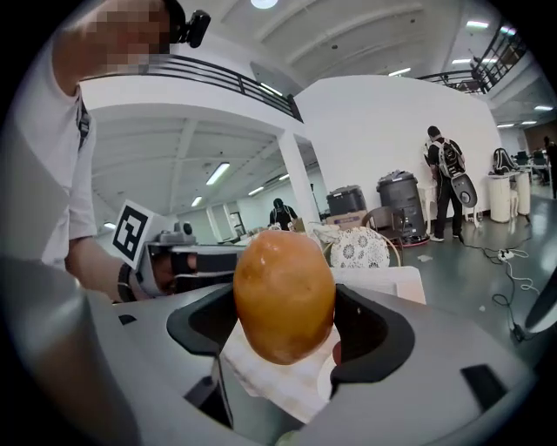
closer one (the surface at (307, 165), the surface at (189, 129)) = The surface at (189, 129).
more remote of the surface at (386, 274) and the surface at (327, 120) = The surface at (327, 120).
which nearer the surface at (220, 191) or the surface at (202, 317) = The surface at (202, 317).
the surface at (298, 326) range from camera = 0.06 m.
